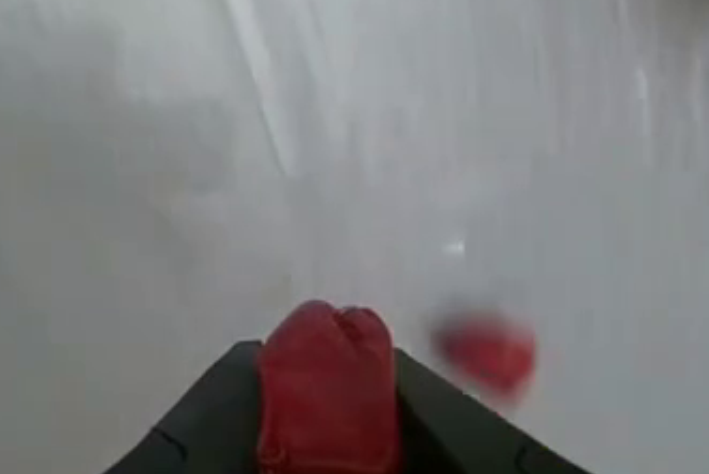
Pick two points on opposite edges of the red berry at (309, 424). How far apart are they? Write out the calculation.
True span ≈ 1.6 cm
Edges: (262, 424), (397, 424)
Apparent span = 397 − 262 = 135 px
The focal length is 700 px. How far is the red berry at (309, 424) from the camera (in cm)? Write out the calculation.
Distance = focal length × true span / apparent span = 700 × 1.6 / 135 = 8.3 cm
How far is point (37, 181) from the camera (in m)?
0.224
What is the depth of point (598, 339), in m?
0.301
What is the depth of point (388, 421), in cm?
8.2
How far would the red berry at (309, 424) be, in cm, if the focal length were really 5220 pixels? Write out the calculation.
Distance = focal length × true span / apparent span = 5220 × 1.6 / 135 = 61.9 cm
